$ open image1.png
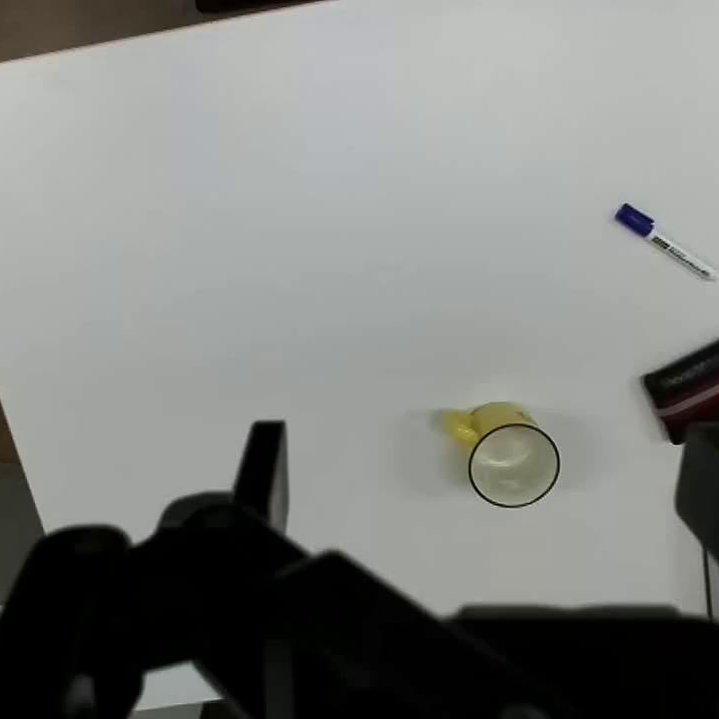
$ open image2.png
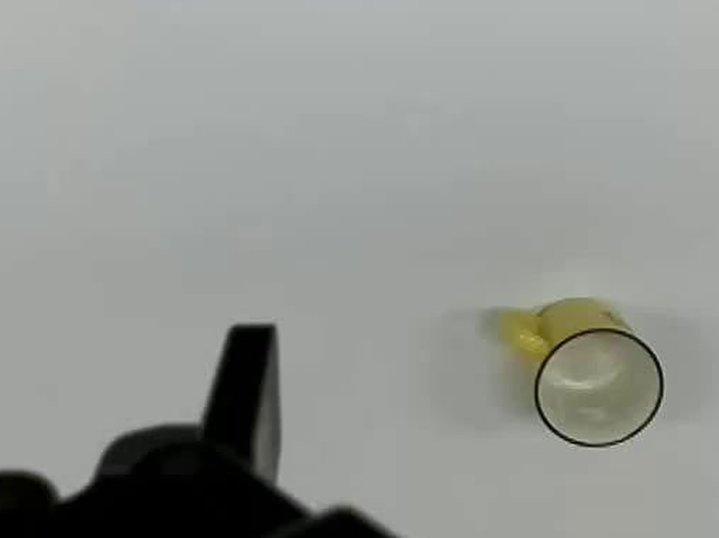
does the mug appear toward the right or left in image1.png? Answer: right
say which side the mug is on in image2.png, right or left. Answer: right
